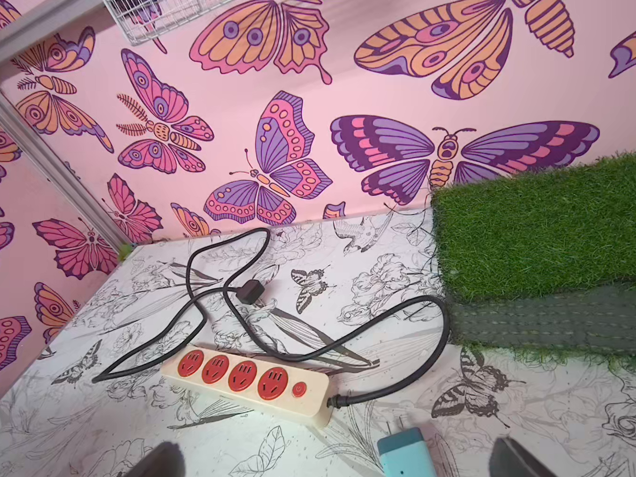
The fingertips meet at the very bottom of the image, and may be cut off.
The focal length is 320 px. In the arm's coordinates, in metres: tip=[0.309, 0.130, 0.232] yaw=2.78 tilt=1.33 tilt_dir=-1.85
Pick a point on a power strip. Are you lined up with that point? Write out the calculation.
Power strip: pixel (284, 391)
Spot straight below the gripper: below the picture
Gap right in the picture ≈ -0.123 m
Gap up in the picture ≈ 0.148 m
Picture right, in the arm's axes = (cos(yaw), sin(yaw)) = (cos(2.78), sin(2.78)) = (-0.935, 0.354)
Picture up, in the arm's axes = (-sin(yaw), cos(yaw)) = (-0.354, -0.935)
Move = gap right × picture right + gap up × picture up = -0.123 × (-0.935, 0.354) + 0.148 × (-0.354, -0.935) = (0.063, -0.182) m
New position = tip + move = (0.309, 0.130) + (0.063, -0.182) = (0.372, -0.052) m
Length of the move = √(0.063² + (-0.182)²) = 0.193 m
Lined up (within 0.02 m)? 0.193 ≥ 0.02, so no
